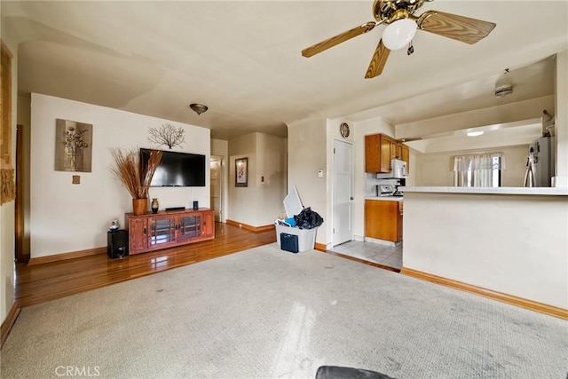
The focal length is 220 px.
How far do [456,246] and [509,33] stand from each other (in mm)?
1990

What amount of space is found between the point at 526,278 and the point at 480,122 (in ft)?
8.72

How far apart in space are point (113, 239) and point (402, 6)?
161 inches

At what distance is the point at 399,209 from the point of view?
4008mm

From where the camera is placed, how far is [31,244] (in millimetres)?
2947

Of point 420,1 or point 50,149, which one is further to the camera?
point 50,149

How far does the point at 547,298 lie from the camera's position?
1.93 meters

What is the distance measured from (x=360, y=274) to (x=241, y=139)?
13.9 ft

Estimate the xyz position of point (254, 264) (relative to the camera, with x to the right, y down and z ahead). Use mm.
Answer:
(-405, 1028, 2959)

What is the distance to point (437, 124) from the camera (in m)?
4.05

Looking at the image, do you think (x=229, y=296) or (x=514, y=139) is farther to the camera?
(x=514, y=139)

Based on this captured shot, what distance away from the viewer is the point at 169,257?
3.22m

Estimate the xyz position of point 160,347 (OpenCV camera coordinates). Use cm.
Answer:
(-83, 105, 145)

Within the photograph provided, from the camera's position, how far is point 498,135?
466 cm

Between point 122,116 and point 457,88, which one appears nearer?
point 457,88

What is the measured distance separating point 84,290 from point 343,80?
3552 mm

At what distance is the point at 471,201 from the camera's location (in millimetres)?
2291

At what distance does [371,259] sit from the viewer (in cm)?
327

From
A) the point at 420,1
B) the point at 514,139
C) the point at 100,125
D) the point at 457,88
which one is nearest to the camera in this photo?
the point at 420,1

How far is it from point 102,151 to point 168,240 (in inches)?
68.6

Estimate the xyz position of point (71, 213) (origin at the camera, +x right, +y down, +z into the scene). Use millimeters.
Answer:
(-3150, 355, 3219)

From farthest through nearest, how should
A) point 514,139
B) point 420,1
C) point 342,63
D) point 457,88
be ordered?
point 514,139, point 457,88, point 342,63, point 420,1

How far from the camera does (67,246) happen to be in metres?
3.19
